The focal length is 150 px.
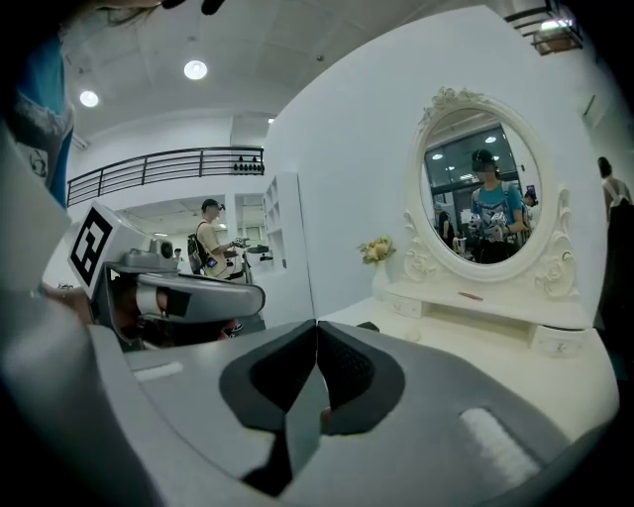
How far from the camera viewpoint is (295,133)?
1.511 metres

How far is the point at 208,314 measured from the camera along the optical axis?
0.090 m

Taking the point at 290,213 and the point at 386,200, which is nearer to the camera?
the point at 386,200

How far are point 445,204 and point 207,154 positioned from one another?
438.0cm

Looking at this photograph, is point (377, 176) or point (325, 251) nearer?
point (377, 176)

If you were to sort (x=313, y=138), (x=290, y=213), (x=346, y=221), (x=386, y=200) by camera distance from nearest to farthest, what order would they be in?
(x=386, y=200) → (x=346, y=221) → (x=313, y=138) → (x=290, y=213)

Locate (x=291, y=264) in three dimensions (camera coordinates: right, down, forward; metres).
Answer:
(-0.281, 0.164, 1.642)

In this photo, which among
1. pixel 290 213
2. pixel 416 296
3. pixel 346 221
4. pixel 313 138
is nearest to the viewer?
pixel 416 296

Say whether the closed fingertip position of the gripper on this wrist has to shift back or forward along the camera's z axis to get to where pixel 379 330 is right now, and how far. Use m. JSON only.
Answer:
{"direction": "forward", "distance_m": 0.354}

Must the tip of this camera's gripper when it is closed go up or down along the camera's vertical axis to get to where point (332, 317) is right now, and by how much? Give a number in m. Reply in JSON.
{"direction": "down", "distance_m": 0.231}

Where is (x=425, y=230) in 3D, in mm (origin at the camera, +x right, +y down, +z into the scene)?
(431, -79, 517)

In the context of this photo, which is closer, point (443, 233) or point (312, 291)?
point (443, 233)

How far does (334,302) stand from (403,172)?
1.121 meters

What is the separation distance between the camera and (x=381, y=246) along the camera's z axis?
2.180ft

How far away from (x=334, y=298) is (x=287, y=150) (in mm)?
1917

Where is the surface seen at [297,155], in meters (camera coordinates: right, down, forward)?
(-0.220, -1.071, 1.531)

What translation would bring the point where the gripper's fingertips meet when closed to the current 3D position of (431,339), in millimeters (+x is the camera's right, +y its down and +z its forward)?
(354, 218, 243)

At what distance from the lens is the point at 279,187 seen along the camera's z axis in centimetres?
156.2

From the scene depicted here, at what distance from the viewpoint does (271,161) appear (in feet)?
8.166

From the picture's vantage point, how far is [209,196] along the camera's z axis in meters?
2.873

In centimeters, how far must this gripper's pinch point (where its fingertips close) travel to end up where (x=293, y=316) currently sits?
175.0

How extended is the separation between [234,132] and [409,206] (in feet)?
15.418

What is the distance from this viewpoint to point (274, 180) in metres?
1.623

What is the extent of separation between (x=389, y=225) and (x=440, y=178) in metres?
0.321

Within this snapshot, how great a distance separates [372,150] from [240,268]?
2851 millimetres

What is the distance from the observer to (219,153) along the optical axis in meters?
2.879

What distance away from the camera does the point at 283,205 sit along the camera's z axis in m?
1.587
